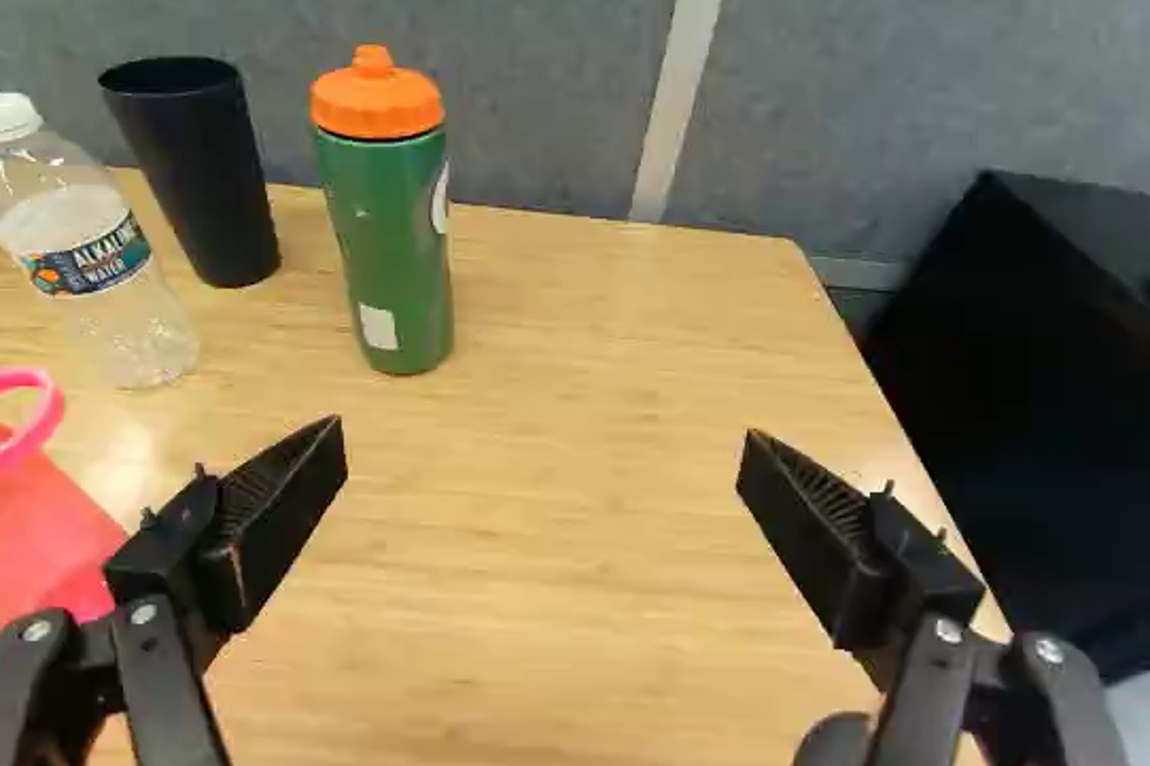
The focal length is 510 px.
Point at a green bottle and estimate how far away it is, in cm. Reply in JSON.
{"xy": [387, 249], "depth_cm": 30.7}
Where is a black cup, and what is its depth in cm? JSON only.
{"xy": [200, 177], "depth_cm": 36.9}
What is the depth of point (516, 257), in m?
0.51
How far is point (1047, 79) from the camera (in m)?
0.49
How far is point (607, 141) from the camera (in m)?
0.56
